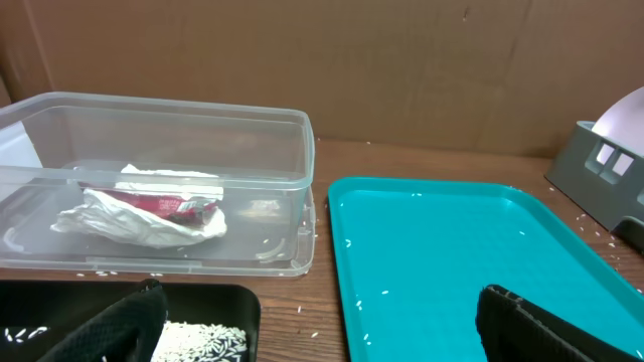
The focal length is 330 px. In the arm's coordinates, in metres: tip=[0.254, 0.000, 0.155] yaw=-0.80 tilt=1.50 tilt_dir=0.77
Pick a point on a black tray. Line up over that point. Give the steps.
Black tray: pixel (36, 302)
Going straight down, the gripper lands: below the picture
Error right in the picture ≈ -0.194 m
Error up in the picture ≈ 0.094 m
Picture right, in the arm's axes = (cos(yaw), sin(yaw)) = (cos(-0.80), sin(-0.80)) = (0.697, -0.717)
Picture up, in the arm's axes = (-sin(yaw), cos(yaw)) = (0.717, 0.697)
Move = error right * picture right + error up * picture up = -0.194 * (0.697, -0.717) + 0.094 * (0.717, 0.697) = (-0.068, 0.205) m
Target = tip + move = (0.254, 0.000) + (-0.068, 0.205) = (0.186, 0.205) m
Length of the move = sqrt((-0.068)^2 + 0.205^2) = 0.216 m
Already lined up (within 0.02 m)? 0.216 >= 0.02, so no
